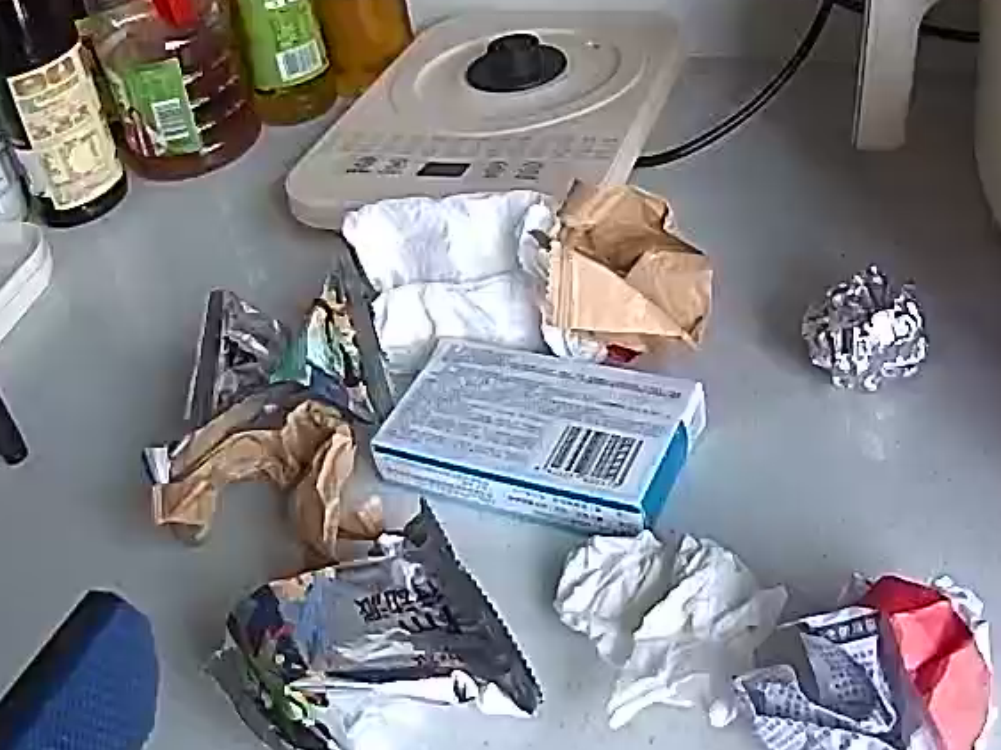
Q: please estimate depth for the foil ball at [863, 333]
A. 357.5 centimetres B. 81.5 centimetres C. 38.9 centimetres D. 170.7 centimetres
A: C
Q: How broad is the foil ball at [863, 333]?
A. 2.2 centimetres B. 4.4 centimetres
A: B
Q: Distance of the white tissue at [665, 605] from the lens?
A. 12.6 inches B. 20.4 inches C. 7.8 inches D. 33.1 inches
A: A
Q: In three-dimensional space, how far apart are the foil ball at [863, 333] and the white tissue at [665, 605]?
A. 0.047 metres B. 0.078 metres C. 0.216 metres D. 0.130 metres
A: D
